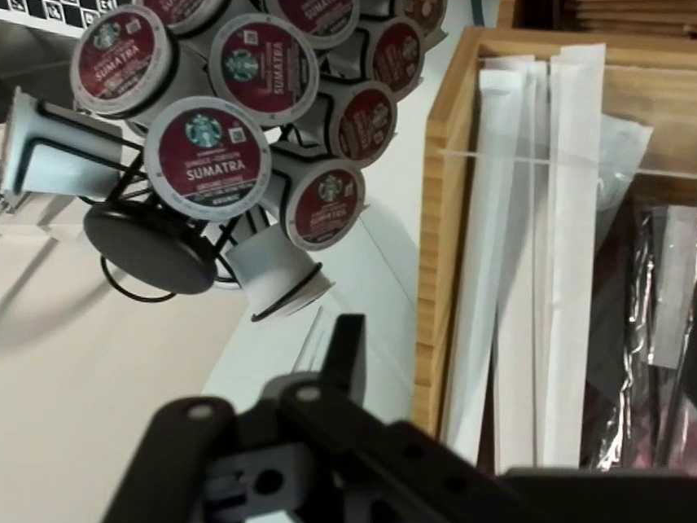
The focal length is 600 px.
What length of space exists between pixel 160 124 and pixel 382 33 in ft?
0.514

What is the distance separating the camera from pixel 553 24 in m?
0.292

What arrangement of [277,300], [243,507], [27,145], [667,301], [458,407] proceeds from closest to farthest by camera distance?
[243,507], [667,301], [458,407], [27,145], [277,300]

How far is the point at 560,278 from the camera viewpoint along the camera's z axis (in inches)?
8.59

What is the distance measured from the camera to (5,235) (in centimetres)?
97.8

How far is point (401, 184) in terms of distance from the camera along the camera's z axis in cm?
74.2

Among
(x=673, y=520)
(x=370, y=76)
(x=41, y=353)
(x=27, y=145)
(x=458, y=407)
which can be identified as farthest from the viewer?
(x=41, y=353)

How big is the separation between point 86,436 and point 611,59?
63.3 cm

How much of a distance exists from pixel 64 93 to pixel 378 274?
0.580 metres

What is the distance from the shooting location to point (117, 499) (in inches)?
3.55

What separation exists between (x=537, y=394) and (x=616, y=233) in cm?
7.5

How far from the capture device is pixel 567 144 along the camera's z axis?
0.682 ft

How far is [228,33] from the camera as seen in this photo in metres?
0.275

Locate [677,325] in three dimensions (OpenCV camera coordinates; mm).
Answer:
(127, 25, 218)

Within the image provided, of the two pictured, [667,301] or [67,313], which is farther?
[67,313]

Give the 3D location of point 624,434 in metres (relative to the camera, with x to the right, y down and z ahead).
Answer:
(0.114, 0.072, 0.235)

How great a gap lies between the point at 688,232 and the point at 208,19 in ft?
0.761

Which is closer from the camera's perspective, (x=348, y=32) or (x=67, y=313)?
(x=348, y=32)

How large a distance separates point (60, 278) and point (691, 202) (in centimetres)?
83.0

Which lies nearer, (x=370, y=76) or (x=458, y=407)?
(x=458, y=407)

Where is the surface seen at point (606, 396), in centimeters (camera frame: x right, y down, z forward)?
(10.8, 5.6, 23.9)

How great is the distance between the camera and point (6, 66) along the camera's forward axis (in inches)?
44.57

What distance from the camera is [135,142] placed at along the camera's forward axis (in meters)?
0.317
